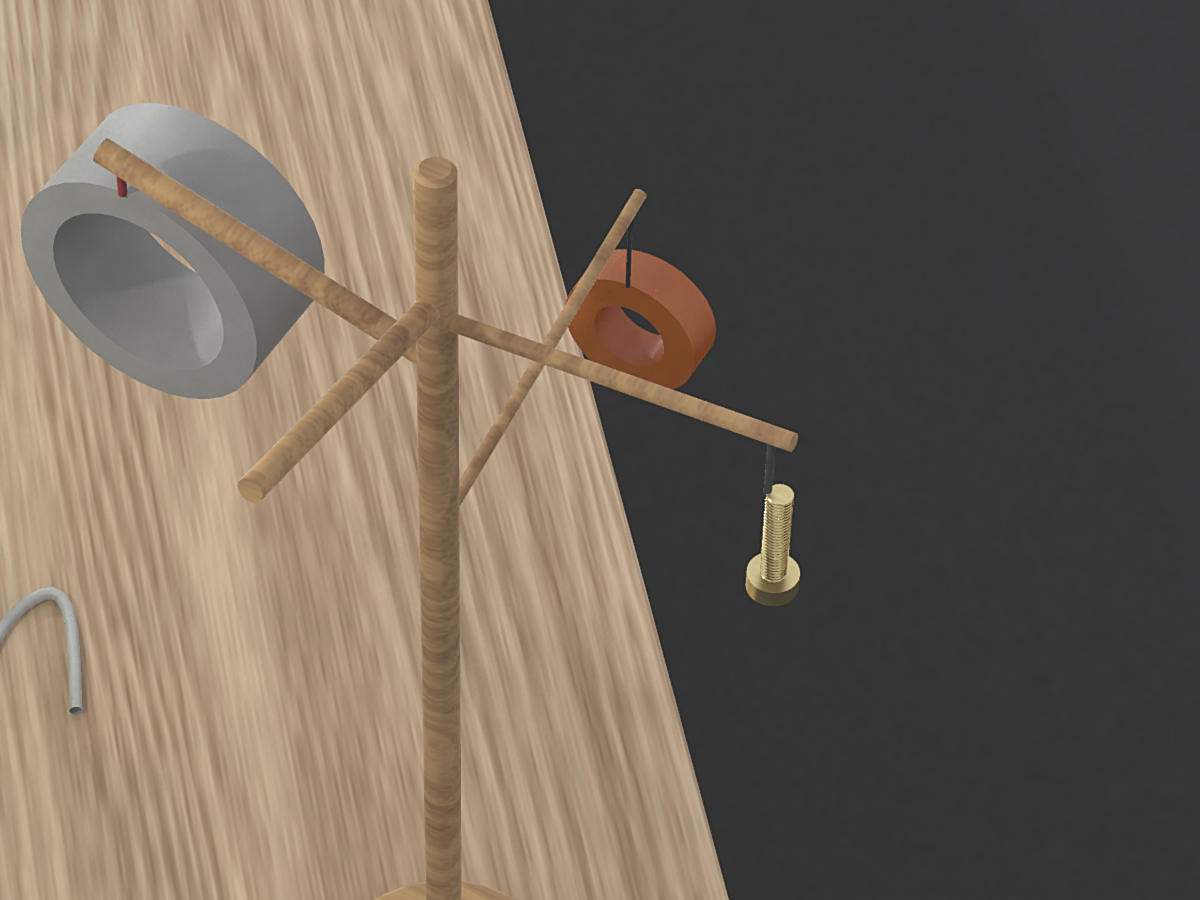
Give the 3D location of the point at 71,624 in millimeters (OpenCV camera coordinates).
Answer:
(-247, 81, 1882)

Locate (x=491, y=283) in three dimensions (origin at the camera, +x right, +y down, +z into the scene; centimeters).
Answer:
(-5.5, -8.4, 203.8)

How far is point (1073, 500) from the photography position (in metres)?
2.953

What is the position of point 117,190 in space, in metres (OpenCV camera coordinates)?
(-0.176, -0.095, 1.473)

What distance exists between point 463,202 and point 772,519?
0.696m

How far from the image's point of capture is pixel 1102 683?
2843 mm

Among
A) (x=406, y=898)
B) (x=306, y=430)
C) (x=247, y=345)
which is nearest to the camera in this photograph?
(x=306, y=430)

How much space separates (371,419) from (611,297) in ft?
1.235

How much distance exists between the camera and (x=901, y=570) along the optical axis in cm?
290.6

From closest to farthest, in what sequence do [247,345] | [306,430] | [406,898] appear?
[306,430] → [247,345] → [406,898]

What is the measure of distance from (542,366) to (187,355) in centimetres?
13.6

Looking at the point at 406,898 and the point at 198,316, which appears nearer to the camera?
the point at 198,316

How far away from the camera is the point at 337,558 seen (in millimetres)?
1919

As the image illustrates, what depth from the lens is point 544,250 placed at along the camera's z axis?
6.738 ft

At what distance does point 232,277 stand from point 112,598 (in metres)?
0.455

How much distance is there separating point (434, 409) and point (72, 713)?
18.10 inches

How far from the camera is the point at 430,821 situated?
5.424 ft

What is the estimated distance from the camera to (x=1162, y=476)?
2970 millimetres

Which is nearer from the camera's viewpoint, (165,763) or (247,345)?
(247,345)

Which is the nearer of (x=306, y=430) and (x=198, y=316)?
(x=306, y=430)

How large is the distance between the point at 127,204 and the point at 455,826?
1.067ft

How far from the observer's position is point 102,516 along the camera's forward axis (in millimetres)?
1933

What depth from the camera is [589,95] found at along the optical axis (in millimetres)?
3216
